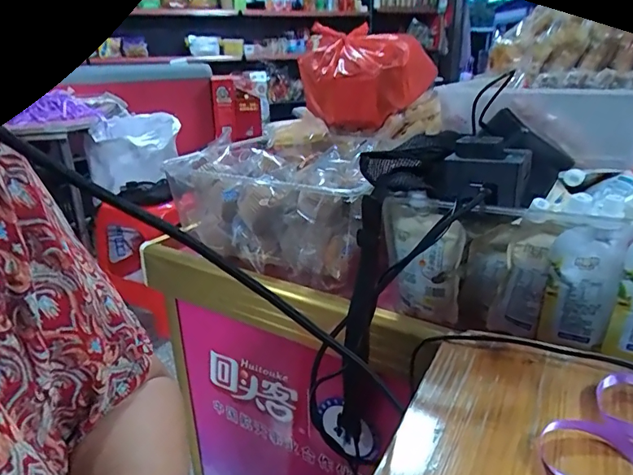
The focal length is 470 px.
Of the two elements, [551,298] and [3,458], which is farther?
[551,298]

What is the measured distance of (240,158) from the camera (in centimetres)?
68.0

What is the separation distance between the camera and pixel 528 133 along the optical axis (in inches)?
21.63

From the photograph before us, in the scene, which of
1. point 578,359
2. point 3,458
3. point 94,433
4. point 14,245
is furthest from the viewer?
point 578,359

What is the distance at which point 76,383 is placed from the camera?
0.250 metres

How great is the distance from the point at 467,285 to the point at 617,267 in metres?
0.145

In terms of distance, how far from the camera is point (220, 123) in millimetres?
2468

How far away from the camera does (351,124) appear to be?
827 millimetres

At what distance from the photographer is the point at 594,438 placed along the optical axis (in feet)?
0.953

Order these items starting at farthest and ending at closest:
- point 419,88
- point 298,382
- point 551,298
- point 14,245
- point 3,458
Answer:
point 419,88 → point 298,382 → point 551,298 → point 14,245 → point 3,458

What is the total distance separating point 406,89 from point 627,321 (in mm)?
509

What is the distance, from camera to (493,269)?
47.3 centimetres

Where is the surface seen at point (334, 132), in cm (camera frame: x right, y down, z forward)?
(3.2, -18.5, 82.6)

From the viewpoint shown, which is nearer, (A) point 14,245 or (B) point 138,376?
(A) point 14,245

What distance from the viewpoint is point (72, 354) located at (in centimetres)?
24.2

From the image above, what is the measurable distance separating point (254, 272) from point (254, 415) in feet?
0.771

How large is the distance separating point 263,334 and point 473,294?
0.270 m

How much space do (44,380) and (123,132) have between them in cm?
189.2

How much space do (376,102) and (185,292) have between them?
1.442 ft

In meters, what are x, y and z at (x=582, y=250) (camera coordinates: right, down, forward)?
(0.239, 0.012, 0.422)

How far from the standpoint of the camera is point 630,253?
0.411 m

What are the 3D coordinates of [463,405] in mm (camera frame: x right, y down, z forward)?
(103, 118, 328)
